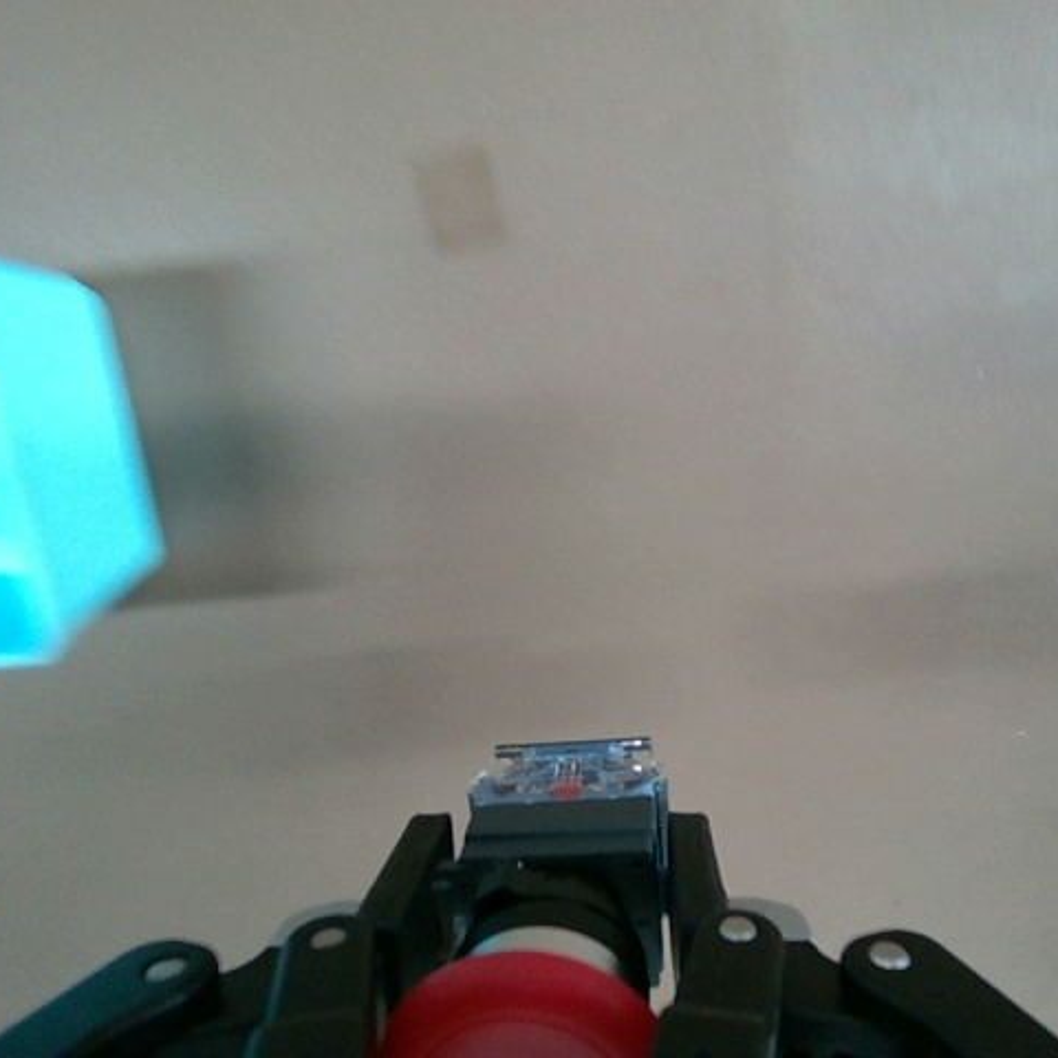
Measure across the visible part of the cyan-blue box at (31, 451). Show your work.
True size ≈ 11.0 cm
Endpoints: (31, 267), (31, 664)
Size in the image = 664 − 267 = 397 px
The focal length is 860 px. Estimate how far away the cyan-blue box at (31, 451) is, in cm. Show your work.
Distance = focal length × true size ÷ size in the image = 860 × 11.0 ÷ 397 = 23.8 cm
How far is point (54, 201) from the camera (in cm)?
25.9
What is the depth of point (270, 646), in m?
0.297
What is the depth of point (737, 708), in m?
0.303
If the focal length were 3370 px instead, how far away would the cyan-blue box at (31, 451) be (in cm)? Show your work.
Distance = focal length × true size ÷ size in the image = 3370 × 11.0 ÷ 397 = 93.4 cm
